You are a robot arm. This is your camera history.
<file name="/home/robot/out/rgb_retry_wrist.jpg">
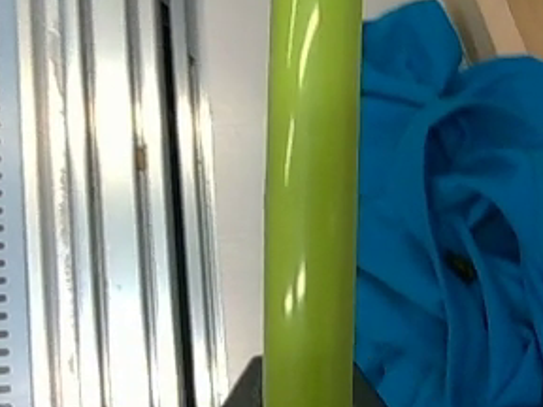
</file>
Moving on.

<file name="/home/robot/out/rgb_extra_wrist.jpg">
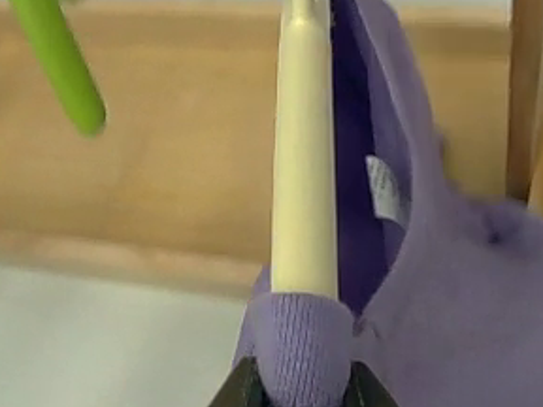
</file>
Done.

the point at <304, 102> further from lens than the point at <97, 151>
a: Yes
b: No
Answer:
b
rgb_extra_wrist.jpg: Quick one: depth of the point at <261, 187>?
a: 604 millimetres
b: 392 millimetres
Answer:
a
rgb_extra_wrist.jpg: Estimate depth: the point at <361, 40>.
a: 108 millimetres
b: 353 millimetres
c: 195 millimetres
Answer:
c
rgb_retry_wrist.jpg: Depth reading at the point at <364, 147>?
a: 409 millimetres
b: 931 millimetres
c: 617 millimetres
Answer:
a
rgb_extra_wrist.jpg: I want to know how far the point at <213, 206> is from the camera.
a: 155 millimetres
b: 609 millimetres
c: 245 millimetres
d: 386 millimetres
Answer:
b
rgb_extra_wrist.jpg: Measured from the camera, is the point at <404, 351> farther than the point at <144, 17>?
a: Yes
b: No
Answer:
b
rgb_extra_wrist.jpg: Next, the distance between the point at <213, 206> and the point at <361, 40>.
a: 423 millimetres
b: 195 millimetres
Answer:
a
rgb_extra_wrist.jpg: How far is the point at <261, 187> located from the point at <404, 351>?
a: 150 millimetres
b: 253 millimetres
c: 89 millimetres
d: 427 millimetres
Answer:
d
